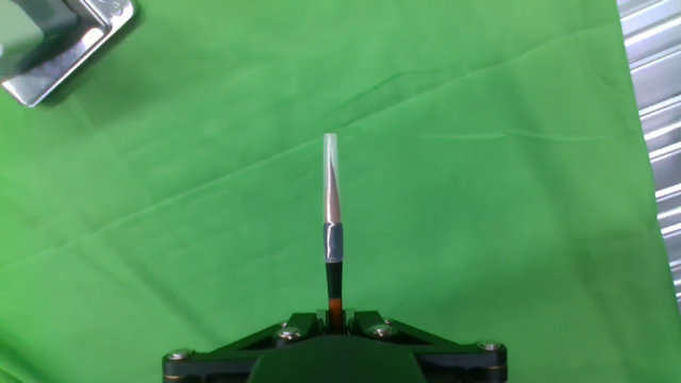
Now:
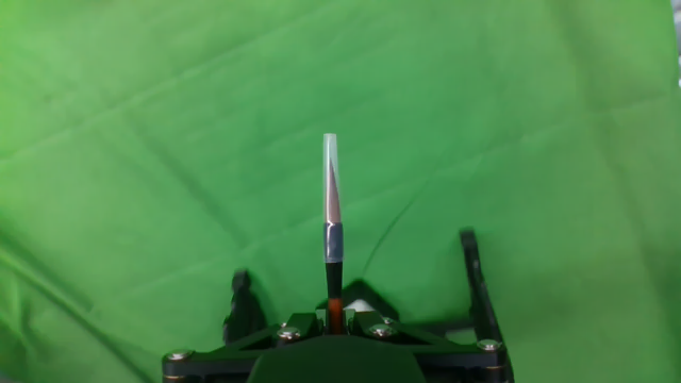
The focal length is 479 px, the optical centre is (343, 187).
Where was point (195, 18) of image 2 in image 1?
[170, 157]
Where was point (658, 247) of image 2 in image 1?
[636, 363]
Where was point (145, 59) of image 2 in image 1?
[123, 190]
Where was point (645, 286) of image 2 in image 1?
out of view
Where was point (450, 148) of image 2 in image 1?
[424, 271]
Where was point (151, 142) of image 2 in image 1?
[131, 260]
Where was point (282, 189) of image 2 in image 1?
[260, 303]
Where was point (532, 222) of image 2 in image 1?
[509, 337]
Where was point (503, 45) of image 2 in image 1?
[473, 184]
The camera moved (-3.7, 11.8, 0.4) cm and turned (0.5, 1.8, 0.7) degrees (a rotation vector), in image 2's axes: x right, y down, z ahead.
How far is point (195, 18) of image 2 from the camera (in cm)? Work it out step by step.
Same point in image 1: (170, 157)
Lens distortion: small
Corrected for the turn = (170, 157) rotated by (-0.5, -1.8, -0.7) degrees = (153, 163)
Shift in y = 163 − 18 = 145 px
Pixels from centre = 163 − 187 = -24 px
Depth = (focal length × move down − pixels from centre × move ahead) / shift = (479 × 11.8 − (-24) × 0.4) / 145 = (5652.2 − (-9.6)) / 145 = 5661.8 / 145 = 39.0 cm
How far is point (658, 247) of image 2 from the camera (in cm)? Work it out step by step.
Same point in image 1: (636, 363)
Lens distortion: small
Corrected for the turn = (636, 363) rotated by (-0.5, -1.8, -0.7) degrees = (619, 361)
Shift in y = 361 − 247 = 114 px
Pixels from centre = 361 − 187 = 174 px
Depth = (focal length × move down − pixels from centre × move ahead) / shift = (479 × 11.8 − 174 × 0.4) / 114 = (5652.2 − 69.6) / 114 = 5582.6 / 114 = 49.0 cm
